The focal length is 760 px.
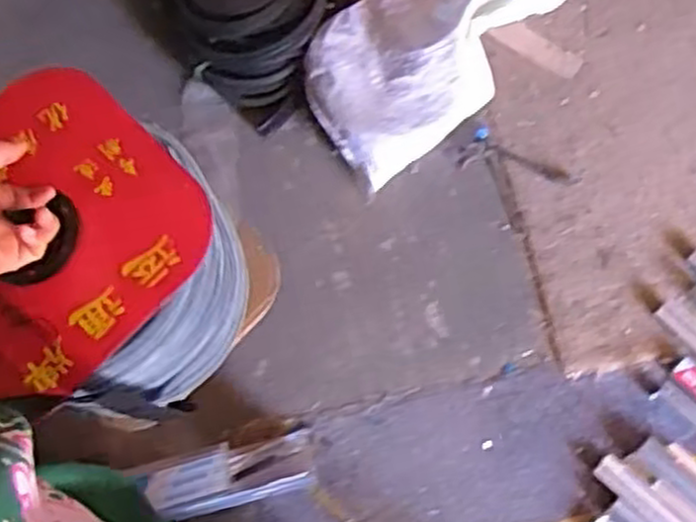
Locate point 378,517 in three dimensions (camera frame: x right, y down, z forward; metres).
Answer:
(0.058, 0.490, 1.432)

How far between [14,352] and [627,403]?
47.59 inches

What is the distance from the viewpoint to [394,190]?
1659 mm

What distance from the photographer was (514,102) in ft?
5.724

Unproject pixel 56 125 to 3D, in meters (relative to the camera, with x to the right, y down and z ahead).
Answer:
(-0.269, -0.126, 0.729)

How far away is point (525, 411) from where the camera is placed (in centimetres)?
149.1

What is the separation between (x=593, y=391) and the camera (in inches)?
59.44

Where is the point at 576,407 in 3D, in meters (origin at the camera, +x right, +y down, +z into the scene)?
(0.462, 0.296, 1.496)

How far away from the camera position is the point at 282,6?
165.4cm

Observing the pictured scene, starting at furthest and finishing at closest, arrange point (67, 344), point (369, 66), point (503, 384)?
point (369, 66) > point (503, 384) > point (67, 344)

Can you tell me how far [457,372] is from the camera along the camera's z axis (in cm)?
153.2

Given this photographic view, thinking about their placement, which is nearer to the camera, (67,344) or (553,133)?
(67,344)

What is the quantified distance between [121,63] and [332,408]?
951 mm

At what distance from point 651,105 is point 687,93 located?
0.305 feet

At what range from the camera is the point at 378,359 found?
1.556 metres

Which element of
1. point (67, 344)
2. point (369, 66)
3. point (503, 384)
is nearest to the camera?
point (67, 344)

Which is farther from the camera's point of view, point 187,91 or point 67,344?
point 187,91

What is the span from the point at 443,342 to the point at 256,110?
2.227 ft

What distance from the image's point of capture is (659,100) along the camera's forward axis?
5.692ft

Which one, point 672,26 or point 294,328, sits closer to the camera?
point 294,328

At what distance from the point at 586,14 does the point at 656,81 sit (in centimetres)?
23.1

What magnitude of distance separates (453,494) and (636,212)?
73.2 centimetres

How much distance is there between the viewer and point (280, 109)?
5.722ft
